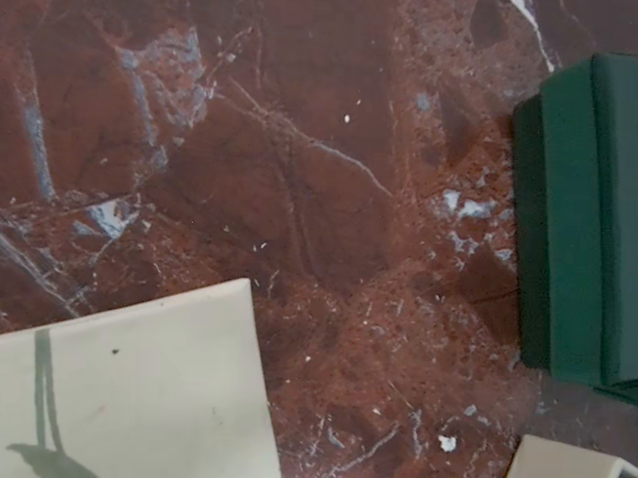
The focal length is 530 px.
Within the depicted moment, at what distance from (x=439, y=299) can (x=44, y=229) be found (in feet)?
0.401

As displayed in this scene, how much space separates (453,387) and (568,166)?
69 millimetres

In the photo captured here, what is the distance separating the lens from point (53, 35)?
14.0cm

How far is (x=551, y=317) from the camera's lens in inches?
6.92

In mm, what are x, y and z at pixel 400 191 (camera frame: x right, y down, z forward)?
(24, -13, 180)

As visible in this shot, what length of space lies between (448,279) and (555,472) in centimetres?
6.3

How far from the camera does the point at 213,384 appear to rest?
0.125 metres

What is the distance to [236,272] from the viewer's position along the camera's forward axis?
0.153m

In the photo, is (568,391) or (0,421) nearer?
(0,421)

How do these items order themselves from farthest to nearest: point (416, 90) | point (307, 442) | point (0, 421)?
1. point (416, 90)
2. point (307, 442)
3. point (0, 421)

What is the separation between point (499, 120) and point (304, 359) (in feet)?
0.330

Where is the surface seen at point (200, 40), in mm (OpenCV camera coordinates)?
(-35, -53, 158)

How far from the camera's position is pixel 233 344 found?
0.128m

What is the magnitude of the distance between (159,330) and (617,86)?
0.137 m

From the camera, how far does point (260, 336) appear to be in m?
0.154

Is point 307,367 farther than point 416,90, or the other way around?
point 416,90

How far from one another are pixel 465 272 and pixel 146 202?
105mm

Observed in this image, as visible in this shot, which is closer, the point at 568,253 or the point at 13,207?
the point at 13,207

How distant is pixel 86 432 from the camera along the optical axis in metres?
0.111

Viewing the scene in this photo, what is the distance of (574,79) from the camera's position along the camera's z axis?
0.174m

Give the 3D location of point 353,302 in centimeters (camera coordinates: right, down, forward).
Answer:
(0.9, 1.9, 16.8)

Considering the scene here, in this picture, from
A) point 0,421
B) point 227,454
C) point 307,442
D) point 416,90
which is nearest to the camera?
point 0,421

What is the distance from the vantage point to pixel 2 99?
0.435 ft
